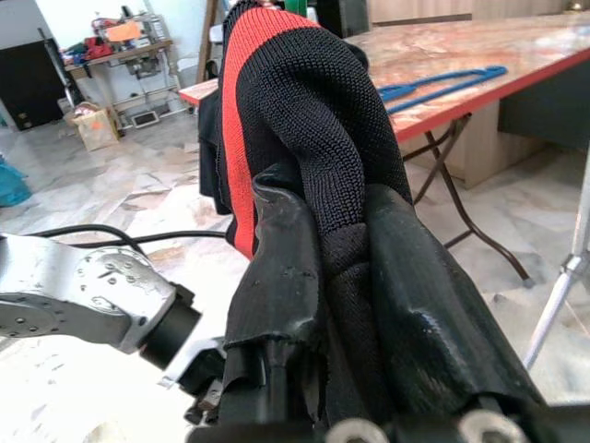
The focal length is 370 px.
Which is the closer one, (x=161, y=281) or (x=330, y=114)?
(x=330, y=114)

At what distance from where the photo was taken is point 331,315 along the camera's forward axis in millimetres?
70

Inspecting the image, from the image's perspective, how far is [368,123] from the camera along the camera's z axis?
0.294ft

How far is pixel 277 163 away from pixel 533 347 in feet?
2.740

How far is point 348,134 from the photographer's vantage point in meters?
0.090

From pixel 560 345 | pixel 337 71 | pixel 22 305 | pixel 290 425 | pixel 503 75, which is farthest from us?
pixel 560 345

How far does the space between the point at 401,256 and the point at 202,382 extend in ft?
0.850

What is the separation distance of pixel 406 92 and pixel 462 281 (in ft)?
2.062

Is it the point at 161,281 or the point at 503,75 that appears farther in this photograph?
the point at 503,75

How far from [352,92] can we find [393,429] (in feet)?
0.226

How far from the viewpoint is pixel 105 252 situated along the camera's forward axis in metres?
0.275

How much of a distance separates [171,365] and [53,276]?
0.334 ft

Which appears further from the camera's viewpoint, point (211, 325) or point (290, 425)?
point (211, 325)

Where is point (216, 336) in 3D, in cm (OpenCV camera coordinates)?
(-5.9, 8.9, 27.7)

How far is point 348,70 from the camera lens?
8.5 centimetres

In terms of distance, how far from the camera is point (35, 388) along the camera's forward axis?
1.101 meters

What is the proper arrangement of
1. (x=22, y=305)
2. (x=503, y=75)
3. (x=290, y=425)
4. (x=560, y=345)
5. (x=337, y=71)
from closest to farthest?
(x=290, y=425), (x=337, y=71), (x=22, y=305), (x=503, y=75), (x=560, y=345)

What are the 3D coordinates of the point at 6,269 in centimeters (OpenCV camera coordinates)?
(-18.5, 3.4, 23.8)

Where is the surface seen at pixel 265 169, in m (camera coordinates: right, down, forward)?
(-0.008, -0.012, 0.099)

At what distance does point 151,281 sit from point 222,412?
8.91 inches

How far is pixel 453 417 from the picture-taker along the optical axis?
62 millimetres

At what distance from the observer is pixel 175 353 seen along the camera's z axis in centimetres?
26.9

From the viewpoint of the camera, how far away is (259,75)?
0.087m
